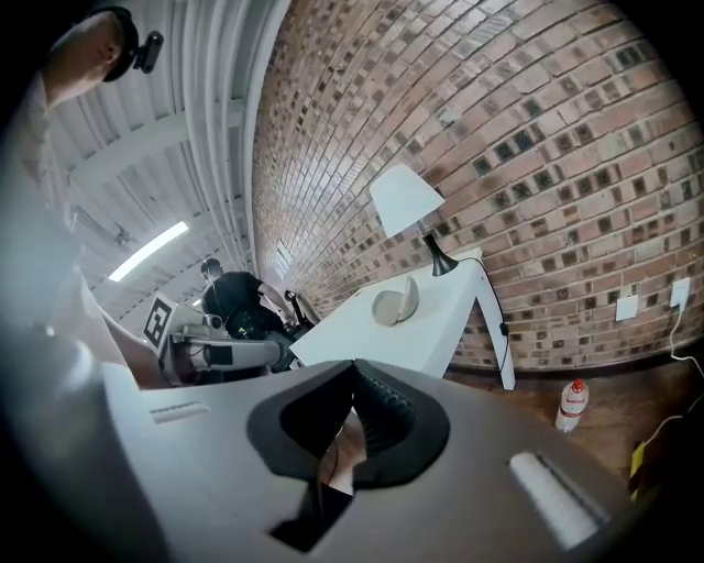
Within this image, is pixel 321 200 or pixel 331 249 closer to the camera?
pixel 321 200

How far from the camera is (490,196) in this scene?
1.277 feet

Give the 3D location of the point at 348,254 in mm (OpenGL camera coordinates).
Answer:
(-40, 159, -1072)

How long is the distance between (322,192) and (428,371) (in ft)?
3.273

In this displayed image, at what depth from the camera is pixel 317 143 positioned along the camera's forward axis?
727 mm

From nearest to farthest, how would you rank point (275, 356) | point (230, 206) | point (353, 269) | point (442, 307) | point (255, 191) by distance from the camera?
point (275, 356) → point (442, 307) → point (353, 269) → point (255, 191) → point (230, 206)

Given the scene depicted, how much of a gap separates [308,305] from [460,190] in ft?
7.951

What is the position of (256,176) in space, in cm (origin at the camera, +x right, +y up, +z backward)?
(-105.2, 110.9, -147.9)

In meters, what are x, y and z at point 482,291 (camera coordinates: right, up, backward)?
(0.431, -0.044, -0.478)

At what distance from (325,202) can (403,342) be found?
2.972 feet

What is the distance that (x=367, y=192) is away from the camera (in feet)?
2.323

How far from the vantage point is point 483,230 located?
457 millimetres

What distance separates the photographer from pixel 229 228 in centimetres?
244.6

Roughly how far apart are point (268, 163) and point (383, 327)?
1.565 metres

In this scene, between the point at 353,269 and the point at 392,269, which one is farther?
the point at 353,269

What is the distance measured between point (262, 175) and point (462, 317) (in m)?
1.914

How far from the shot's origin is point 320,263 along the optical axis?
56.12 inches

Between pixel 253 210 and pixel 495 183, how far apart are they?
2718 millimetres

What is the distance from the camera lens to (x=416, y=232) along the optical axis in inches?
25.62

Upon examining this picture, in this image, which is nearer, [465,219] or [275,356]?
[275,356]

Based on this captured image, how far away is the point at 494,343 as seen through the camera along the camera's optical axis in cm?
52.9

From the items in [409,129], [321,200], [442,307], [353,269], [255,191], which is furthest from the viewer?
[255,191]

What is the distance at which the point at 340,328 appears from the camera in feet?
2.184
